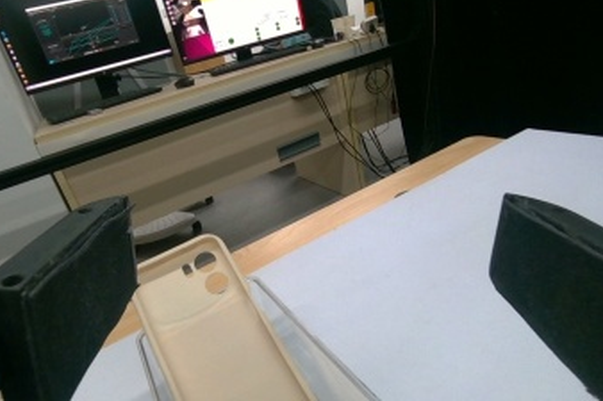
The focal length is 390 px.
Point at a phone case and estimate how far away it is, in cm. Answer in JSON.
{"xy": [216, 339], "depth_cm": 28.0}
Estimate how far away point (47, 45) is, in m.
1.506
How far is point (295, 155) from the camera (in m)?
1.697
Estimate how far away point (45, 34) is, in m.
1.496
